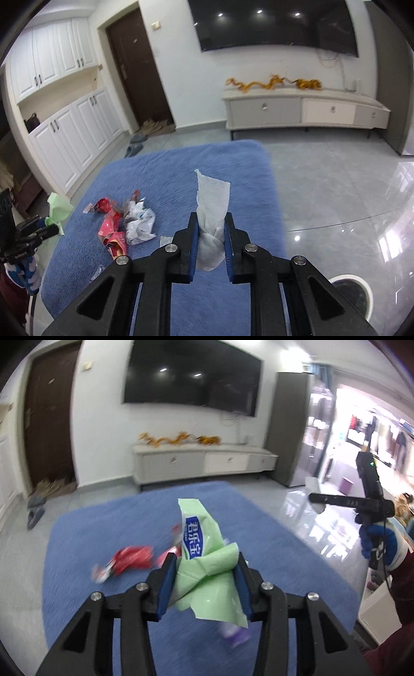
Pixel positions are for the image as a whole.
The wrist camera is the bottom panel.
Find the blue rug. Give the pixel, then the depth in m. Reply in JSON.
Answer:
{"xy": [103, 526], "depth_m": 0.308}

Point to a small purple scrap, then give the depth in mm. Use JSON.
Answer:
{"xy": [234, 635], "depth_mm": 167}

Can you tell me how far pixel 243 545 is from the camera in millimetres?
326

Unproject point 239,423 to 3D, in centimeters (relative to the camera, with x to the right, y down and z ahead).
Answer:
(41.3, -106.3, 178.6)

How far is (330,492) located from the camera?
2442mm

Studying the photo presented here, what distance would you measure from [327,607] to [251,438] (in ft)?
7.480

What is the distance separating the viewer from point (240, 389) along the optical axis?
1.431 metres

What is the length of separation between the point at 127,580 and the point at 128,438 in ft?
4.654

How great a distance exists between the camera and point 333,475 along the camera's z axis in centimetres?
300.3

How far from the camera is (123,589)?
20.2 cm

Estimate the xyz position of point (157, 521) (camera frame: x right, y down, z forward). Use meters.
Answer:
(-0.114, 0.031, 0.351)

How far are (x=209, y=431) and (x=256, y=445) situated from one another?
825 mm

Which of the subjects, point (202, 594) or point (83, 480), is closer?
point (202, 594)

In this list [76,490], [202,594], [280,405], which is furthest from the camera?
[280,405]

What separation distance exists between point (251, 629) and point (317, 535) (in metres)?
1.384

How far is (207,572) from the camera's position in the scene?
94mm

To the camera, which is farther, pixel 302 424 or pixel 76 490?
pixel 302 424

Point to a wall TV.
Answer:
[191, 376]

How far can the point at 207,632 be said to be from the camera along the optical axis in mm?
169

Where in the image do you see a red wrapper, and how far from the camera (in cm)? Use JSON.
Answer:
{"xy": [129, 557], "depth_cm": 23.7}

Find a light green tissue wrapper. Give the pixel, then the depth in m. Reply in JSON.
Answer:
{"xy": [204, 555], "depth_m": 0.107}

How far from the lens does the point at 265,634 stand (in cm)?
4.3
